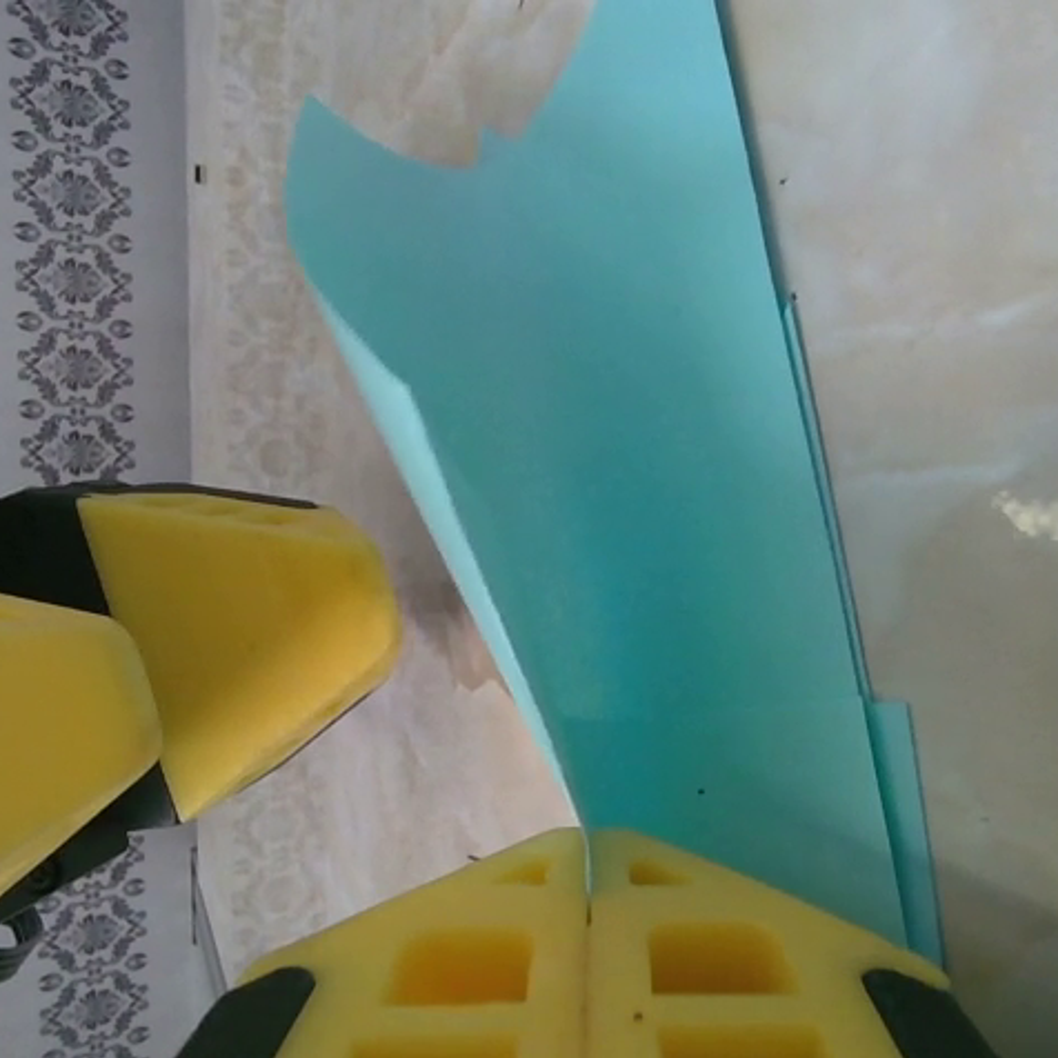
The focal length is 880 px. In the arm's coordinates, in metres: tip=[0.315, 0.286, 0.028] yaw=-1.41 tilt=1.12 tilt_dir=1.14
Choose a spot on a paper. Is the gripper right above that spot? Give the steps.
Paper: at (556, 312)
Where the gripper would land: (705, 852)
Offset right in the image ≈ -0.024 m
Offset up in the image ≈ 0.070 m
Image right, in the arm's axes = (cos(yaw), sin(yaw)) = (cos(-1.41), sin(-1.41)) = (0.160, -0.987)
Image up, in the arm's axes = (-sin(yaw), cos(yaw)) = (0.987, 0.160)
Move = offset right * image right + offset up * image up = -0.024 * (0.160, -0.987) + 0.070 * (0.987, 0.160) = (0.065, 0.035) m
Goal = tip + move = (0.315, 0.286) + (0.065, 0.035) = (0.380, 0.321) m
Distance to move = sqrt(0.065^2 + 0.035^2) = 0.074 m
Lined up (within 0.02 m)? 0.074 >= 0.02, so no
